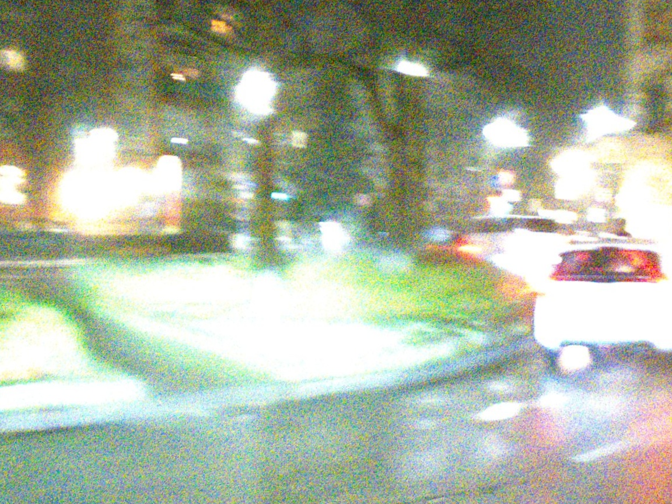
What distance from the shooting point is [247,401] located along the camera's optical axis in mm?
8374

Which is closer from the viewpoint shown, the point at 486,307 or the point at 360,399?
the point at 360,399

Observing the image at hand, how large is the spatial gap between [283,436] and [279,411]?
1136 millimetres

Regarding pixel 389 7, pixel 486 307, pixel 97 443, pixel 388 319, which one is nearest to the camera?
pixel 97 443

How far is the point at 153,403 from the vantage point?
7766 mm

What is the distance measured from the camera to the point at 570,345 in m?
11.2

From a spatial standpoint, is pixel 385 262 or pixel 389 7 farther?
pixel 385 262

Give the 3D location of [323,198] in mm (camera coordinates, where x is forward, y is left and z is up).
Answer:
(69754, 949, 3808)

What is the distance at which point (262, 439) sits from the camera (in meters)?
7.15

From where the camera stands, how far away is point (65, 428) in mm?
7185

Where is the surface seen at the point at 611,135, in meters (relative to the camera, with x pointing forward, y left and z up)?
(40.82, -11.62, 4.70)

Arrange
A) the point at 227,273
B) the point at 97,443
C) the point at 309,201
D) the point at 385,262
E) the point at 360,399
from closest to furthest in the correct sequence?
1. the point at 97,443
2. the point at 360,399
3. the point at 227,273
4. the point at 385,262
5. the point at 309,201

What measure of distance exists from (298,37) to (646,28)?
106 feet

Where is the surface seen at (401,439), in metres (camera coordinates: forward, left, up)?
(7.22, -0.49, -1.35)

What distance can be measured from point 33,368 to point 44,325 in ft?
3.32

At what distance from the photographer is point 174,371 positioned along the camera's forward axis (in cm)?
915

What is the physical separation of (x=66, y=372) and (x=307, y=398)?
229 cm

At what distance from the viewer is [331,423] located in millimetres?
7583

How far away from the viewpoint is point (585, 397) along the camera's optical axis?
11144 millimetres

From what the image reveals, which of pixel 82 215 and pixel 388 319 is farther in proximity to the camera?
pixel 82 215

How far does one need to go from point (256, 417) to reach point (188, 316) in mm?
4712

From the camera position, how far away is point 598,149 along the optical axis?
41.1 meters

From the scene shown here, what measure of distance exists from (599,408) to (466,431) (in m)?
4.29
